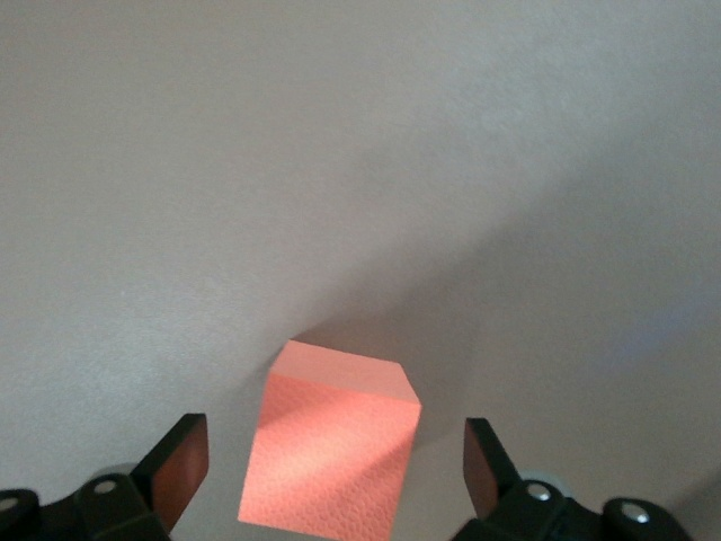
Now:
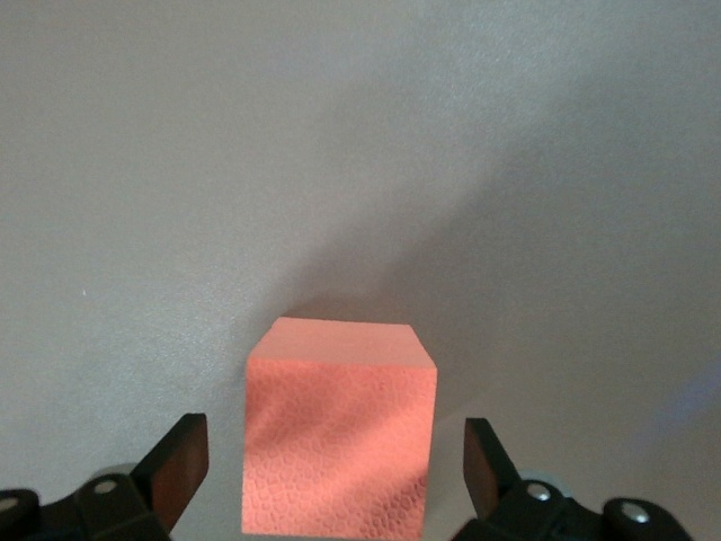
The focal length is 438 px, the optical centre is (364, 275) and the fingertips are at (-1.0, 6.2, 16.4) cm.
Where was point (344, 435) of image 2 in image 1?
[337, 449]
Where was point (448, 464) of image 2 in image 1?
[418, 487]
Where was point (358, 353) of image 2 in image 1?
[357, 381]
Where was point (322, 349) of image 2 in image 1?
[327, 374]
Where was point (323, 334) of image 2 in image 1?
[327, 360]
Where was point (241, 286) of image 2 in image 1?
[262, 307]
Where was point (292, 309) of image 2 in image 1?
[301, 333]
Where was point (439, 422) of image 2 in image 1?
[417, 450]
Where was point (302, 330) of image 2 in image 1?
[310, 355]
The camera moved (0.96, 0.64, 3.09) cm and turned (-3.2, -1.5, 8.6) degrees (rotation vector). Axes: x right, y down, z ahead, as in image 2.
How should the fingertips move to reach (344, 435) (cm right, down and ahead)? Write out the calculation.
In image 1: (337, 449)
Lens distortion: small
Corrected for the turn = (337, 449) rotated by (3.2, 1.5, -8.6) degrees = (373, 422)
Disparity in x = 373 - 344 = 29 px
Pixels from centre = 373 - 364 = 9 px
Depth = (focal length × move right - pixels from centre × move ahead) / disparity = (438 × 0.96 - 9 × 3.09) / 29 = (420.48 - 27.81) / 29 = 392.67 / 29 = 13.5 cm
Right of the camera = (x - centre x) × depth / focal length = (344 - 364) × 13.5 / 438 = -0.6 cm
Down from the camera = (y - centre y) × depth / focal length = (435 - 275) × 13.5 / 438 = 4.9 cm
Offset = (right, down, depth) - fingertips = (-0.6, 4.9, 13.5) - (-1.0, 6.2, 16.4) = (0.4, -1.3, -2.9) cm
Would closing now pinch that exact spot? maybe
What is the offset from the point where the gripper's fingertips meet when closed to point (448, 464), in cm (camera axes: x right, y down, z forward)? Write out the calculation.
In image 1: (418, 487)
Lens distortion: small, but the shift is too small to rely on once the turn is undone
Estimated depth ≈ 20.5 cm
Right of the camera = (x - centre x) × depth / focal length = (448 - 364) × 20.5 / 438 = 3.9 cm
Down from the camera = (y - centre y) × depth / focal length = (464 - 275) × 20.5 / 438 = 8.8 cm
Offset = (right, down, depth) - fingertips = (3.9, 8.8, 20.5) - (-1.0, 6.2, 16.4) = (4.9, 2.6, 4.1) cm
Would closing now pinch that exact spot? no
